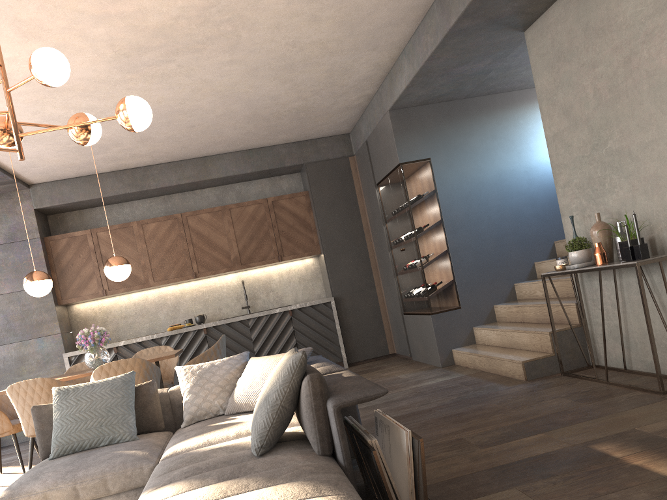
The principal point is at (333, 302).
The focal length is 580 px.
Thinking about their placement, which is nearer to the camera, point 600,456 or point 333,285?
point 600,456

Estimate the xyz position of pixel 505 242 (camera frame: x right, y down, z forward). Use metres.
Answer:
(1.85, -0.65, 6.21)

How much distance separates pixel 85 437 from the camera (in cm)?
346

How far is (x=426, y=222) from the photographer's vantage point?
19.9 feet

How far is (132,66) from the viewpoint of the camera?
4488 mm

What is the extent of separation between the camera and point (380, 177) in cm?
680

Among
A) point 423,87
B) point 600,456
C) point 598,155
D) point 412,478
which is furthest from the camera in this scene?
point 423,87

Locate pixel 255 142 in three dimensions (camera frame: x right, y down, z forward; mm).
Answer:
(-981, -2014, 7248)

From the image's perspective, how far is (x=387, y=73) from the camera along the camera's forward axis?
579cm

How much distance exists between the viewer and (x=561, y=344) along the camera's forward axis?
4664mm

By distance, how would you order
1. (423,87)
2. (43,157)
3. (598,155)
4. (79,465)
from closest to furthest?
1. (79,465)
2. (598,155)
3. (423,87)
4. (43,157)

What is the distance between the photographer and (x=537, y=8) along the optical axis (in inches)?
167

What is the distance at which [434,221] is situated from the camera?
19.9 ft

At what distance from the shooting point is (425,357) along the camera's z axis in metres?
6.52

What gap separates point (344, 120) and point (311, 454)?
5466 millimetres

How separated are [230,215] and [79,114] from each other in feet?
13.8

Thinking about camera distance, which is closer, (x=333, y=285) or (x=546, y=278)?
(x=546, y=278)

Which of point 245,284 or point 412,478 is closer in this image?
point 412,478

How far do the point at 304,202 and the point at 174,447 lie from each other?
506cm

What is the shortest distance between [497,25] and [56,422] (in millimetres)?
4199

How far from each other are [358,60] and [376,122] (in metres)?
1.23

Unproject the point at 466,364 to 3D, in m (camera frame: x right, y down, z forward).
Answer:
(1.33, 0.62, 5.76)

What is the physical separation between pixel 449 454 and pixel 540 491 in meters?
0.77
